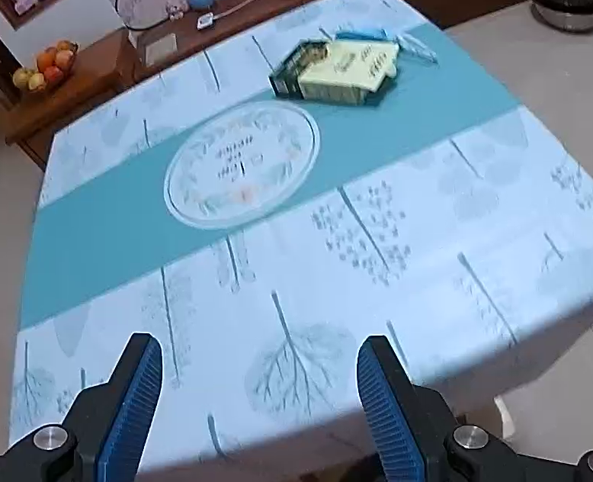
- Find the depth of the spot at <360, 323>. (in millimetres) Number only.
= 396
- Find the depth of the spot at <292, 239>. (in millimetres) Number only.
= 473
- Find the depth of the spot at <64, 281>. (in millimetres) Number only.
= 550
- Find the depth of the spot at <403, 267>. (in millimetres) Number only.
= 414
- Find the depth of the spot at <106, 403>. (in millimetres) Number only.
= 90
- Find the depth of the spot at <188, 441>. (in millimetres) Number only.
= 379
